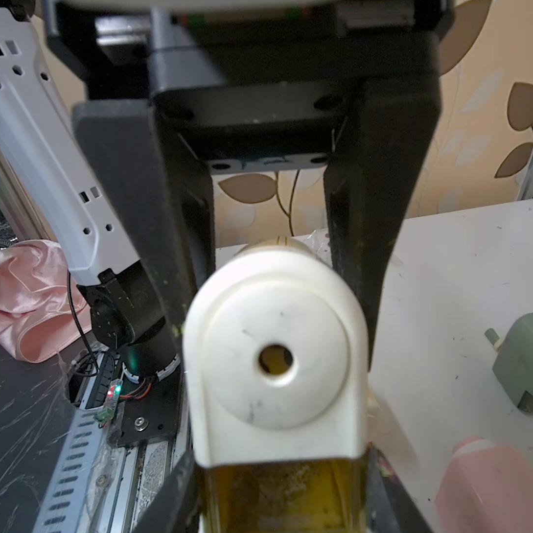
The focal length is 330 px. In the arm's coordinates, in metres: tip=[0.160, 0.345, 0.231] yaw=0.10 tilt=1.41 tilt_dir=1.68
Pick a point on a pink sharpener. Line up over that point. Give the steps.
Pink sharpener: pixel (511, 531)
Where the gripper would land: (285, 473)
Offset right in the image ≈ 0.130 m
Offset up in the image ≈ 0.035 m, ignoring height (the point only appears below the landing spot because of the viewpoint)
Image right, in the arm's axes = (cos(yaw), sin(yaw)) = (cos(0.10), sin(0.10)) = (0.995, 0.100)
Image up, in the arm's axes = (-sin(yaw), cos(yaw)) = (-0.100, 0.995)
Move = offset right · image right + offset up · image up = 0.130 · (0.995, 0.100) + 0.035 · (-0.100, 0.995) = (0.126, 0.048) m
New position = tip + move = (0.160, 0.345) + (0.126, 0.048) = (0.286, 0.393) m
Distance to move = √(0.126² + 0.048²) = 0.135 m
Lined up before the move (within 0.02 m)? 0.135 ≥ 0.02, so no
